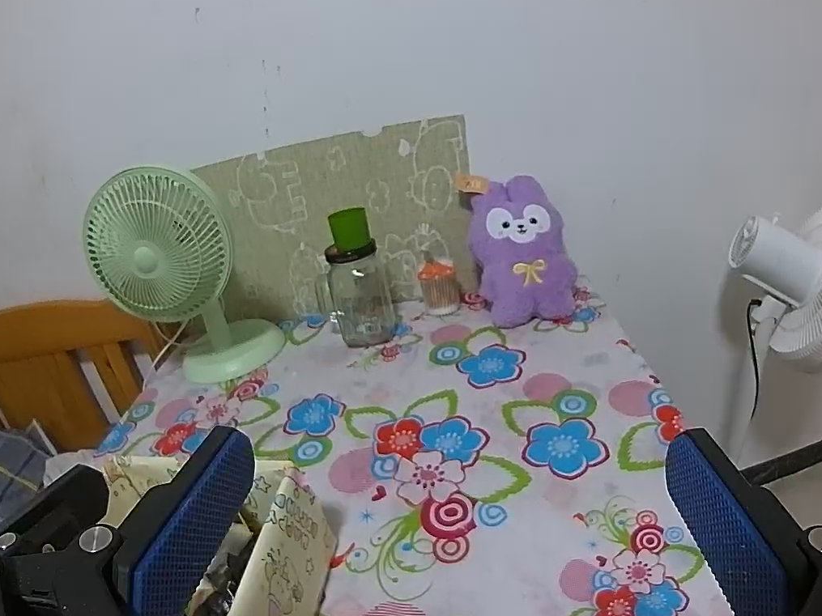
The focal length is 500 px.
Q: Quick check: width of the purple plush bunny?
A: Roughly 4.9 in.
